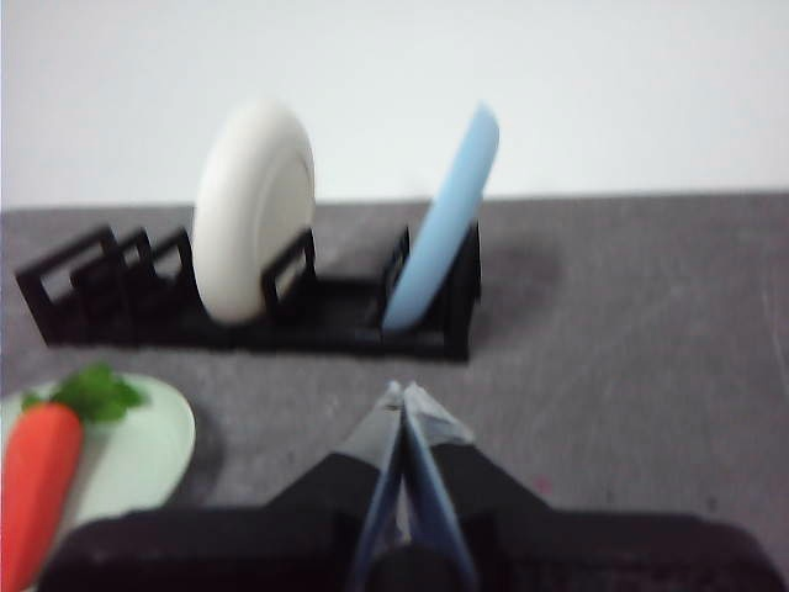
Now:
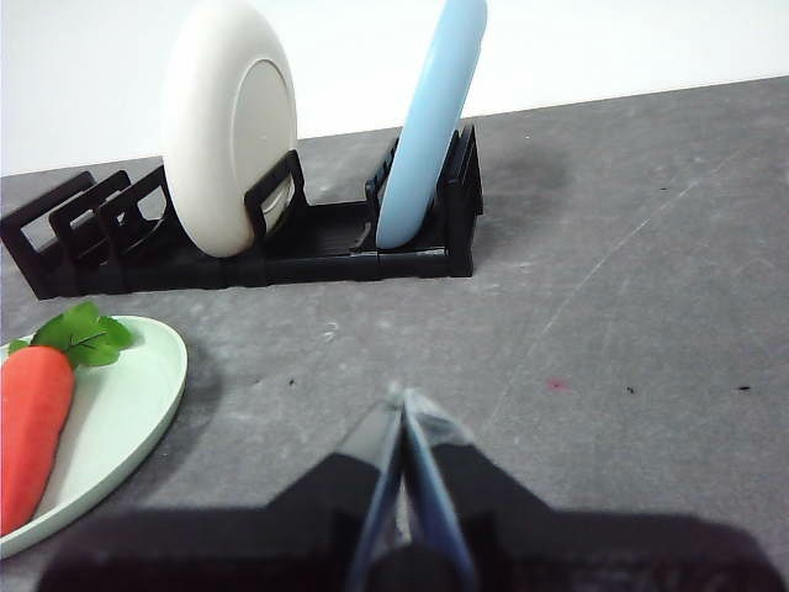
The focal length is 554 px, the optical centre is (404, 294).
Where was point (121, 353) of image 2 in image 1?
[128, 412]
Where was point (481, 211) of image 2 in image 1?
[479, 300]
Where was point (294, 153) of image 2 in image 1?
[308, 231]
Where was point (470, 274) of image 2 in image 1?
[466, 361]
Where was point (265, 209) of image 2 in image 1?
[278, 282]
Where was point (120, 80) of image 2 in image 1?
[144, 134]
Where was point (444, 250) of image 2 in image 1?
[443, 336]
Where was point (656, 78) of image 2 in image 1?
[647, 181]
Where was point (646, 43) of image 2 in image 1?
[640, 150]
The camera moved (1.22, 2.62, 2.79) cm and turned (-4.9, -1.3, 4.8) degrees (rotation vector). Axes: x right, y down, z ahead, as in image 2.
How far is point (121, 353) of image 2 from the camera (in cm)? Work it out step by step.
In image 1: (128, 412)
Lens distortion: small
With the camera's turn undone = (128, 412) rotated by (4.9, 1.3, -4.8) degrees = (156, 384)
Parallax in x = 156 - 121 = 35 px
Pixels from centre = 156 - 404 = -248 px
Depth = (focal length × move right - pixels from centre × move ahead) / parallax = (554 × 1.22 - (-248) × 2.79) / 35 = (675.88 - (-691.92)) / 35 = 1367.8 / 35 = 39.1 cm
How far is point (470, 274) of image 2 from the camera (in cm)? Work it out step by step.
In image 1: (466, 361)
Lens distortion: small
With the camera's turn undone = (466, 361) rotated by (4.9, 1.3, -4.8) degrees = (482, 308)
Parallax in y = 308 - 274 = 34 px
Pixels from centre = 308 - 294 = 14 px
Depth = (focal length × move down - pixels from centre × move ahead) / parallax = (554 × 2.62 - 14 × 2.79) / 34 = (1451.48 - 39.06) / 34 = 1412.42 / 34 = 41.5 cm
